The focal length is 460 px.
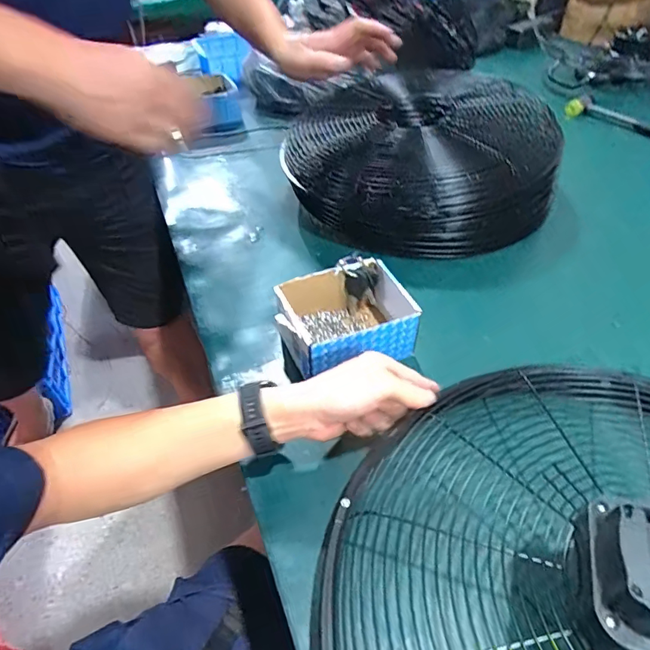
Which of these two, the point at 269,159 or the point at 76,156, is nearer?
the point at 76,156

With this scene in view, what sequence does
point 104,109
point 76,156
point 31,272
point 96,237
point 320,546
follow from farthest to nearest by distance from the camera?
point 96,237 → point 31,272 → point 76,156 → point 104,109 → point 320,546

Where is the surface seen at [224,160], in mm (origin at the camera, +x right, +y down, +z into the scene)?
(-193, -315, 889)

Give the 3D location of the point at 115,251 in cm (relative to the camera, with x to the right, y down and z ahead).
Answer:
(-38.2, -13.5, 84.8)

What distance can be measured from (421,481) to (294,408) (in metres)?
0.146

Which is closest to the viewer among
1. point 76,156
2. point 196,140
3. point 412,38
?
point 76,156

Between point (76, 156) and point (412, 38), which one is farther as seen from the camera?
point (412, 38)

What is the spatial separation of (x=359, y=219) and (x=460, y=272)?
162mm

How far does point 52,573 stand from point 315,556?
980mm

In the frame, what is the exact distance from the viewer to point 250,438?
15.46 inches

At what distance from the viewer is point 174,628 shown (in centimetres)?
47.3

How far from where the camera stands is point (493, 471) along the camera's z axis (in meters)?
0.430

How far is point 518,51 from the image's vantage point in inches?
45.37

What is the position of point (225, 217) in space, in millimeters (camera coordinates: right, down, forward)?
(-161, -173, 751)

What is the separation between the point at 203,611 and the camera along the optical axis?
503 mm

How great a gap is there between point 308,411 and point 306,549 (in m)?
0.112

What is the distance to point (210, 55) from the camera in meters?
1.130

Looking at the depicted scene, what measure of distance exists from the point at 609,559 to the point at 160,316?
0.897 meters

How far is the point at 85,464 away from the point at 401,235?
0.477 metres

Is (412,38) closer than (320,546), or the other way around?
(320,546)

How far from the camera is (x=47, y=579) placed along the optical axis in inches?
40.88

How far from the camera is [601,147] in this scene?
0.855m

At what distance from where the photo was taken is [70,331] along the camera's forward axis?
5.110ft
